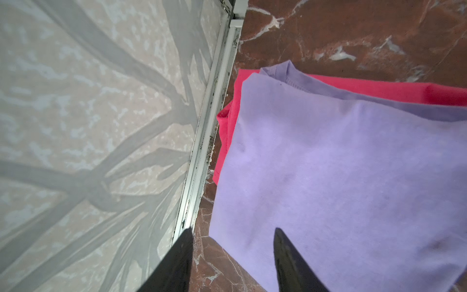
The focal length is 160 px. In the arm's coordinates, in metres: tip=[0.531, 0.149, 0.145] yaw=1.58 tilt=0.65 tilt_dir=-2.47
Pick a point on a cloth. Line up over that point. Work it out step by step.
Cloth: at (344, 167)
Going straight down, the gripper lands at: (267, 197)
Gap right in the picture ≈ 0.072 m
Gap up in the picture ≈ 0.033 m
Picture right, in the arm's axes = (cos(yaw), sin(yaw)) = (cos(1.58), sin(1.58)) = (-0.009, 1.000)
Picture up, in the arm's axes = (-sin(yaw), cos(yaw)) = (-1.000, -0.009)
Move = gap right × picture right + gap up × picture up = 0.072 × (-0.009, 1.000) + 0.033 × (-1.000, -0.009) = (-0.034, 0.072) m
New position = tip + move = (0.531, 0.149) + (-0.034, 0.072) = (0.497, 0.221) m
Length of the move = √((-0.034)² + 0.072²) = 0.080 m
Already lined up (within 0.02 m)? 0.080 ≥ 0.02, so no
